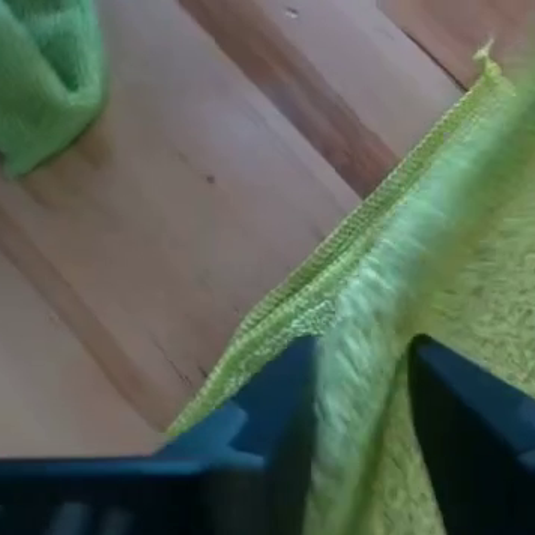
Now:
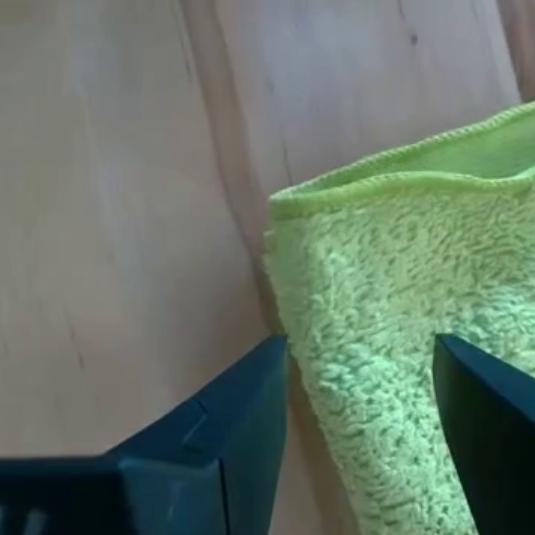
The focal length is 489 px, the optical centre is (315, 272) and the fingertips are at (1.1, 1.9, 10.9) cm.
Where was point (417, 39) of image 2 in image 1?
[213, 179]
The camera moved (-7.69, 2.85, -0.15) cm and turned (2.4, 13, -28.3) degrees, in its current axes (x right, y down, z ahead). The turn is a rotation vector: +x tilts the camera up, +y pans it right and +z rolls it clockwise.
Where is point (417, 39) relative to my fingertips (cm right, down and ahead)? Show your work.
Match in image 1: (213, 179)
Lens distortion: small
Without the rotation = (213, 179) rotated by (-2.4, -13, 28.3) degrees = (152, 127)
Parallax in x = 152 − 417 = -265 px
Pixels from centre = 152 − 315 = -163 px
Depth = (focal length × move right − pixels from centre × move ahead) ÷ parallax = (489 × (-7.69) − (-163) × (-0.15)) ÷ (-265) = (-3760.41 − 24.45) ÷ (-265) = -3784.86 ÷ (-265) = 14.3 cm
Right of the camera = (x − centre x) × depth ÷ focal length = (417 − 315) × 14.3 ÷ 489 = 3.0 cm
Down from the camera = (y − centre y) × depth ÷ focal length = (39 − 272) × 14.3 ÷ 489 = -6.8 cm
Offset = (right, down, depth) − fingertips = (3.0, -6.8, 14.3) − (1.1, 1.9, 10.9) = (1.9, -8.7, 3.4) cm
Would the fingertips close on that exact spot? no
